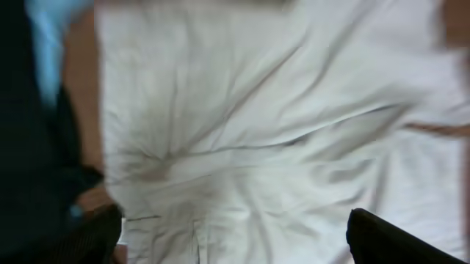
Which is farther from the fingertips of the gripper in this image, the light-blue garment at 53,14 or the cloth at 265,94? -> light-blue garment
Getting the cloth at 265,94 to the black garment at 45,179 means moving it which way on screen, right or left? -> left
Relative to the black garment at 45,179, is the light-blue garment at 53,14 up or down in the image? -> up
